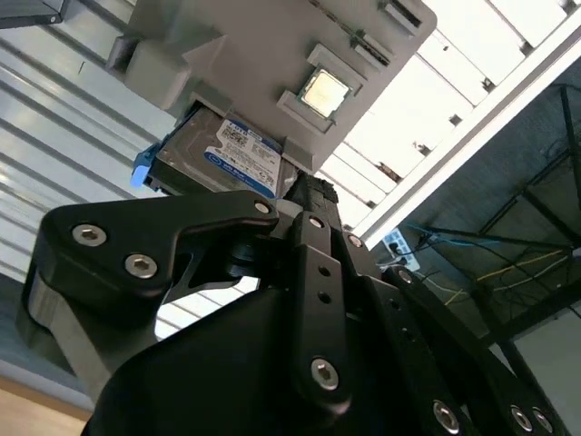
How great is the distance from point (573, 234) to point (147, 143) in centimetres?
120.1

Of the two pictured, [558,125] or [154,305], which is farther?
[558,125]

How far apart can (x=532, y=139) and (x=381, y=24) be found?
46.50 inches

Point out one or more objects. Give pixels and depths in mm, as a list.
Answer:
- disk (228, 160): 263 mm
- chip (325, 90): 320 mm

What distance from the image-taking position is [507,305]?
61.64 inches

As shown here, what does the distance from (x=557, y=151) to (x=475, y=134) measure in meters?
1.151

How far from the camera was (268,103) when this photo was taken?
33.8 centimetres

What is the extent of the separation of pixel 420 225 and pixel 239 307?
141.5 centimetres

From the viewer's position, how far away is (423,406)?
67 millimetres

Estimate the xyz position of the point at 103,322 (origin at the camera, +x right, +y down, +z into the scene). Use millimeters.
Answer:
(-37, 22, 72)

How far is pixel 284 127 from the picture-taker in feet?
1.148

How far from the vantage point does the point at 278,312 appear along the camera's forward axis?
0.284ft

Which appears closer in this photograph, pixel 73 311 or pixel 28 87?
pixel 73 311

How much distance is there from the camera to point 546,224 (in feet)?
4.429

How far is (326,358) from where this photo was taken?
69 mm

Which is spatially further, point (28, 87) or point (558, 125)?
point (558, 125)

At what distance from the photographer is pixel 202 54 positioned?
27.7cm

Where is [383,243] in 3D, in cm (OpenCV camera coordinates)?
(37.8, 11.4, 144.3)
